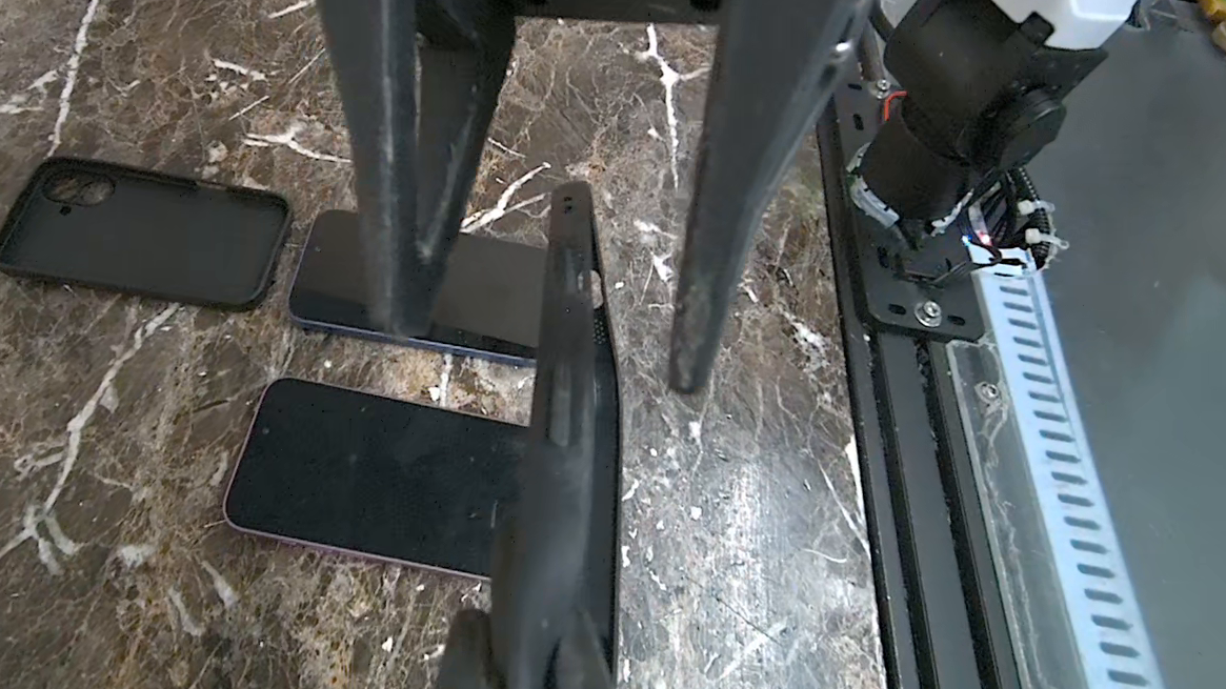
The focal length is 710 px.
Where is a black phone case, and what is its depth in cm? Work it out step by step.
Position in the image: (179, 236)
Edges: (9, 210), (279, 254)
Apparent size = √((279 - 9)² + (254 - 210)²) = 274 px
Real size ≈ 15.3 cm
Distance = focal length · real size / apparent size = 710 · 15.3 / 274 = 39.6 cm
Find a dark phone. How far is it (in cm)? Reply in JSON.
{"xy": [375, 477], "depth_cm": 33.6}
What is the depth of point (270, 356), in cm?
37.2
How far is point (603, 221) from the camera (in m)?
0.441
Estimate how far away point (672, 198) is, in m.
0.455
